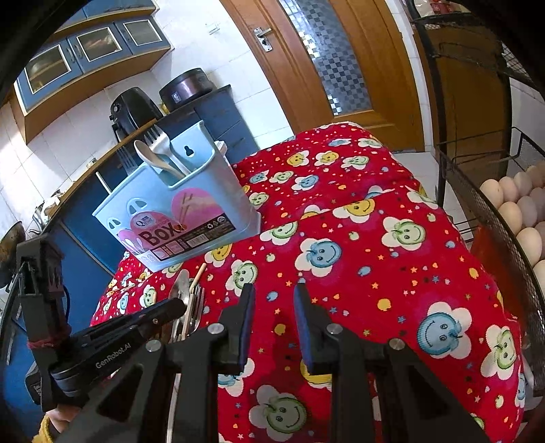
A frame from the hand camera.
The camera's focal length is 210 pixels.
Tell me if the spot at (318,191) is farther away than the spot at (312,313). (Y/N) Y
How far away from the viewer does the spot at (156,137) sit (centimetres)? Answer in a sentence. Measured from the camera, the spot at (156,137) is 20.5 cm away.
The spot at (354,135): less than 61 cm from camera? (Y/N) Y
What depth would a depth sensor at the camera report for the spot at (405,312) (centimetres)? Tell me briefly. The spot at (405,312) sits 10.4 cm from the camera.
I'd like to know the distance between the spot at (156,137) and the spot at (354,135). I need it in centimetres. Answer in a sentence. Measured in 3D, the distance from the spot at (156,137) to the spot at (354,135) is 29.5 cm.
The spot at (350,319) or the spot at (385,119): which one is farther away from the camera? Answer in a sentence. Of the spot at (350,319) and the spot at (385,119), the more distant from the viewpoint is the spot at (385,119).
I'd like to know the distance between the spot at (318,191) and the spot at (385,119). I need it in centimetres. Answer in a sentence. The estimated distance from the spot at (385,119) to the spot at (318,191) is 118.0 cm.
